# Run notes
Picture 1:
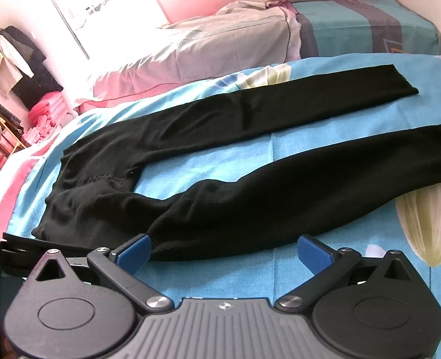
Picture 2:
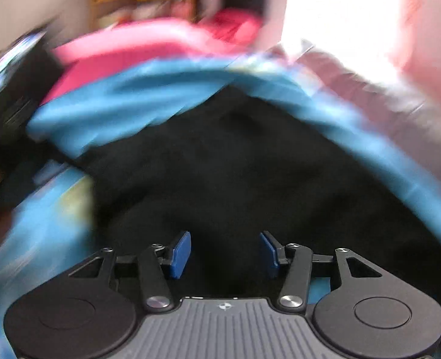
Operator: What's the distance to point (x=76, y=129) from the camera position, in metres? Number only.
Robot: 0.286
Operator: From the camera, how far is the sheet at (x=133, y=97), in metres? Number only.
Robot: 0.333
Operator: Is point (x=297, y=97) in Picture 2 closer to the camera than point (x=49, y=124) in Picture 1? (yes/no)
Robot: Yes
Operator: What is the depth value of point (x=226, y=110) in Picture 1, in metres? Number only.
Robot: 0.405
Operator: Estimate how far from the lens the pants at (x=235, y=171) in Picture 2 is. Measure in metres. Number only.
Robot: 0.231
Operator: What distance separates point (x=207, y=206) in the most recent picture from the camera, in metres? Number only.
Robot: 0.199
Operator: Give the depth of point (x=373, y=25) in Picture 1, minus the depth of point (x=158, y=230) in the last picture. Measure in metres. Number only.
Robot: 0.384
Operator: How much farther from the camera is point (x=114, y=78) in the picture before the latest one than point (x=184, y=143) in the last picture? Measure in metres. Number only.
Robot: 0.636
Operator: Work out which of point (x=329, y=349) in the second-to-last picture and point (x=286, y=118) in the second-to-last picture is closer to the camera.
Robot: point (x=329, y=349) in the second-to-last picture
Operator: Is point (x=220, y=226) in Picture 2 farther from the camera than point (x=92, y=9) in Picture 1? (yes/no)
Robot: No
